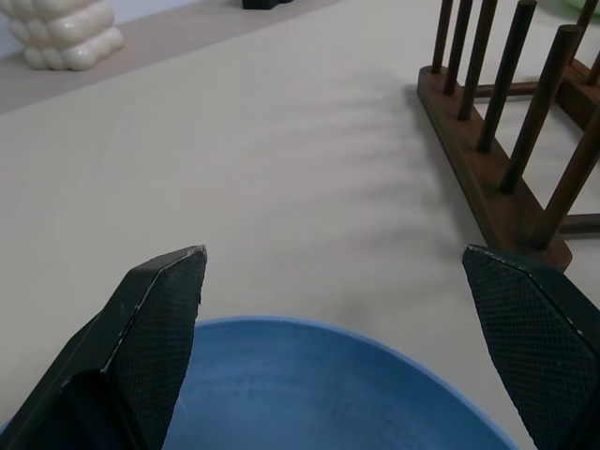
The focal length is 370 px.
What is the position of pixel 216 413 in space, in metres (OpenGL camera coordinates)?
(-0.030, -0.067, -0.131)

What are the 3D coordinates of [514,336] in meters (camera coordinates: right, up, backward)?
(0.045, -0.023, -0.078)

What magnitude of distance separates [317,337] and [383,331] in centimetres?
3.3

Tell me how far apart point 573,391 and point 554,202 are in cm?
11.0

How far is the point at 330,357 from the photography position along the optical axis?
0.133 metres

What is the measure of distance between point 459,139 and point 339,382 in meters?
0.165

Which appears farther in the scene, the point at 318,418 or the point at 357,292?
the point at 357,292

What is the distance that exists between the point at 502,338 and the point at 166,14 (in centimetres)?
65.7

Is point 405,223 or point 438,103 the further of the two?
point 438,103

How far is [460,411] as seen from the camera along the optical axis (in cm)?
11.0

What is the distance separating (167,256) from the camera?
88mm

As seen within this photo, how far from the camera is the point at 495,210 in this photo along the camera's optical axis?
0.179m

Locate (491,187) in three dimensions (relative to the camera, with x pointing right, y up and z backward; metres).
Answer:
(0.100, 0.020, -0.190)

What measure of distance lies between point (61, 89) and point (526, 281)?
476mm

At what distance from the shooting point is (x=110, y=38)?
45.5 centimetres

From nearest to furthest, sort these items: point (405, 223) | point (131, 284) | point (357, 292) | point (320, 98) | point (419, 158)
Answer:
point (131, 284), point (357, 292), point (405, 223), point (419, 158), point (320, 98)

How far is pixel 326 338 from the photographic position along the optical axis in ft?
0.437

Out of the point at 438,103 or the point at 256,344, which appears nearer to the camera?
the point at 256,344

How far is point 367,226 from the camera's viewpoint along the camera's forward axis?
0.652ft

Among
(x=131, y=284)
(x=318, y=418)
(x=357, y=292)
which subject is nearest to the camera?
(x=131, y=284)

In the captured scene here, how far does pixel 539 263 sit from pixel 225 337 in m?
0.105

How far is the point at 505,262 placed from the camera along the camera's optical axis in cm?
8.2

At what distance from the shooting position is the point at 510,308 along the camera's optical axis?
0.258 ft
